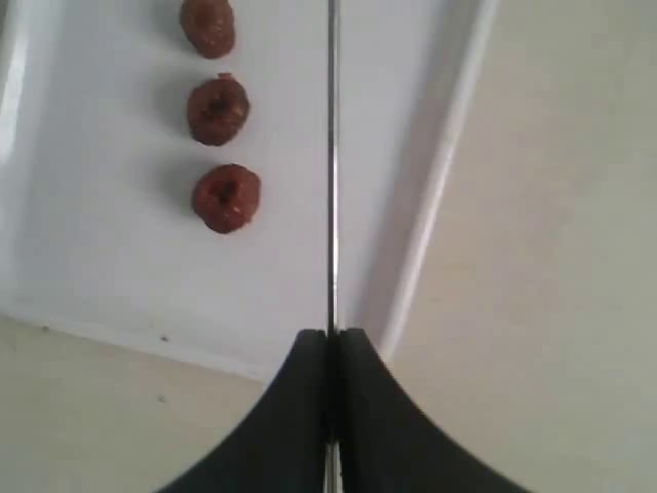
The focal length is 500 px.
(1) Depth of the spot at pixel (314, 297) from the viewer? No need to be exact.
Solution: 0.22 m
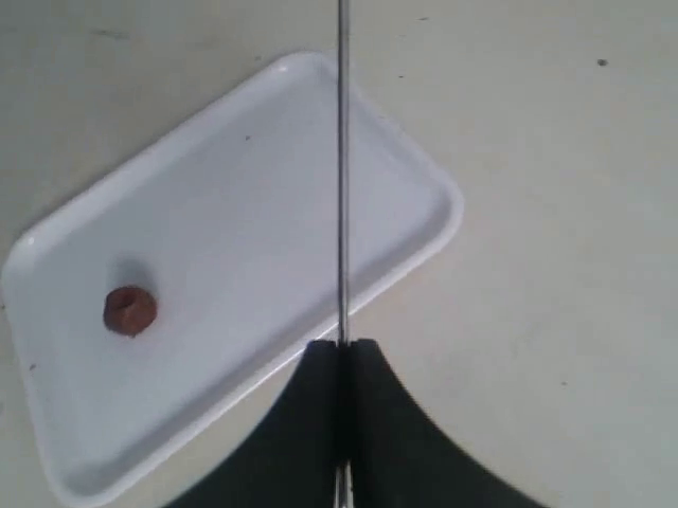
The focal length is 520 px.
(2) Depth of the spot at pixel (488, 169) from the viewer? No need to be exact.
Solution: 0.30 m
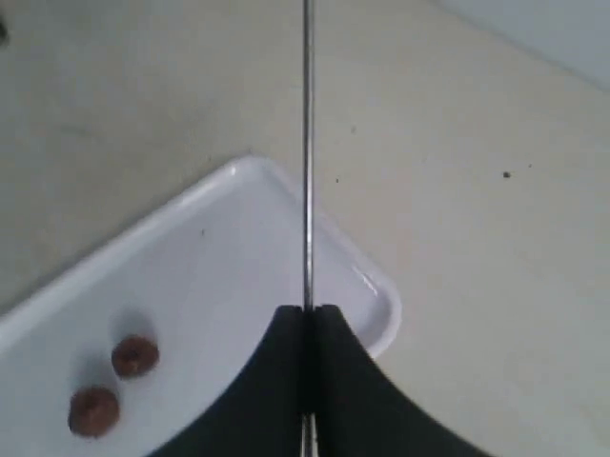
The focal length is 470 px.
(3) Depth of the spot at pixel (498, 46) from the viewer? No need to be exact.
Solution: 0.42 m
